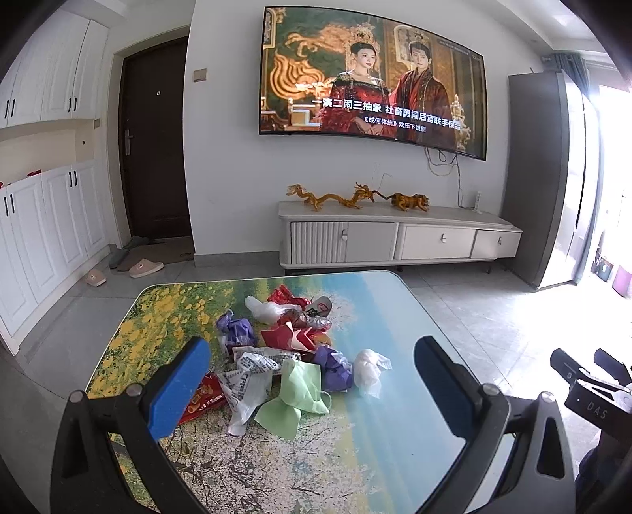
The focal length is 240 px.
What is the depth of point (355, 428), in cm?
22.4
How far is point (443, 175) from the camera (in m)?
1.43
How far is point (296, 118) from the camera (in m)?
1.12
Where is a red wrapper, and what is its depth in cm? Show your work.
Location: (281, 295)
Edge pixels: (272, 291), (308, 303)
Apparent size = sqrt((308 - 272)^2 + (303 - 291)^2) = 38 px
Real size: about 6.9 cm
Distance = focal length * real size / apparent size = 240 * 6.9 / 38 = 43.6 cm
